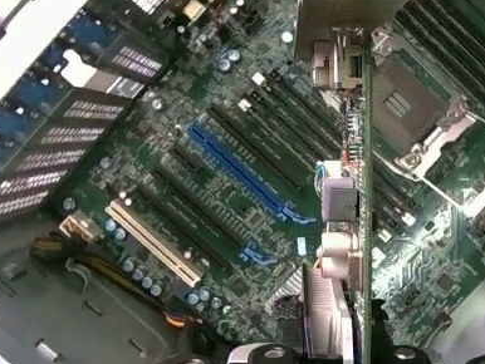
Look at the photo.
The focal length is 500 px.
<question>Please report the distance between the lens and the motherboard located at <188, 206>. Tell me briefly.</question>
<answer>37.4 centimetres.</answer>
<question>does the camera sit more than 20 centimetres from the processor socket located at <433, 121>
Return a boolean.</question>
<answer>true</answer>
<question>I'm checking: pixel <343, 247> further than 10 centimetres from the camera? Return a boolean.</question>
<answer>true</answer>
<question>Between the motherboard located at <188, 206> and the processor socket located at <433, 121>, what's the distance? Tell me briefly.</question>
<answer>approx 19.2 centimetres</answer>
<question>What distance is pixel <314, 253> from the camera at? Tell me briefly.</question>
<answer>That's 37.3 centimetres.</answer>
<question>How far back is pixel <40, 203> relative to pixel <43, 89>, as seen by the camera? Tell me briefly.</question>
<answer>11.7 centimetres farther.</answer>
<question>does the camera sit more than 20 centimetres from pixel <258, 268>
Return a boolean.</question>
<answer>true</answer>
